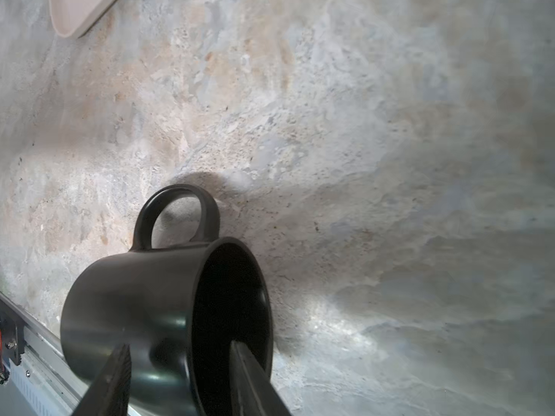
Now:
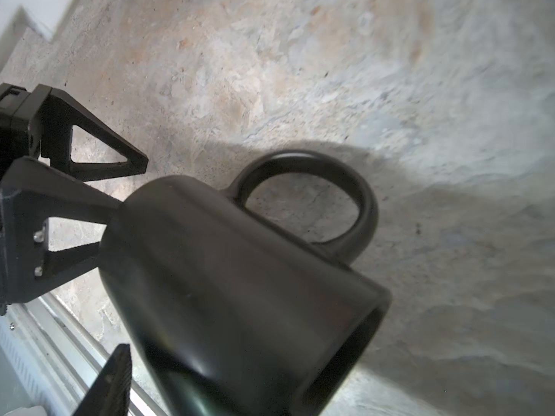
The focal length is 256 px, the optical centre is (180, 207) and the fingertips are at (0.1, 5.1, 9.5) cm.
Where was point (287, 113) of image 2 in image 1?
[205, 144]
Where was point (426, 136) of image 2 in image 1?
[306, 148]
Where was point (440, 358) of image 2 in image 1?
[354, 332]
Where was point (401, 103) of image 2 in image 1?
[283, 124]
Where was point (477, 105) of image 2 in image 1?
[334, 119]
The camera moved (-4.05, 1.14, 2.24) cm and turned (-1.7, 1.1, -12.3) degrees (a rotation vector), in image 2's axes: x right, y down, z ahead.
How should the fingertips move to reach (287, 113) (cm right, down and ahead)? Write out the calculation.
In image 1: (205, 144)
Lens distortion: small
With the camera's turn undone = (205, 144) rotated by (1.7, -1.1, 12.3) degrees = (214, 142)
Shift in x = 214 − 287 = -73 px
Pixels from centre = 214 − 180 = 34 px
Depth = (focal length × move right − pixels from centre × move ahead) ÷ shift = (256 × (-4.05) − 34 × 2.24) ÷ (-73) = (-1036.8 − 76.16) ÷ (-73) = -1112.96 ÷ (-73) = 15.2 cm
Right of the camera ≈ 6.4 cm
Down from the camera ≈ -5.3 cm
From the fingertips = (right, down, depth) − fingertips = (6.4, -5.3, 15.2) − (0.1, 5.1, 9.5) = (6.3, -10.4, 5.7) cm
Between the fingers? no
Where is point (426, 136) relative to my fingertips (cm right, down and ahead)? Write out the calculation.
In image 1: (306, 148)
Lens distortion: small
With the camera's turn undone = (306, 148) rotated by (1.7, -1.1, 12.3) degrees = (311, 168)
Shift in x = 311 − 426 = -115 px
Pixels from centre = 311 − 180 = 131 px
Depth = (focal length × move right − pixels from centre × move ahead) ÷ shift = (256 × (-4.05) − 131 × 2.24) ÷ (-115) = (-1036.8 − 293.44) ÷ (-115) = -1330.24 ÷ (-115) = 11.6 cm
Right of the camera = (x − centre x) × depth ÷ focal length = (426 − 180) × 11.6 ÷ 256 = 11.1 cm
Down from the camera = (y − centre y) × depth ÷ focal length = (136 − 207) × 11.6 ÷ 256 = -3.2 cm
From the fingertips = (right, down, depth) − fingertips = (11.1, -3.2, 11.6) − (0.1, 5.1, 9.5) = (11.0, -8.3, 2.1) cm
Between the fingers? no
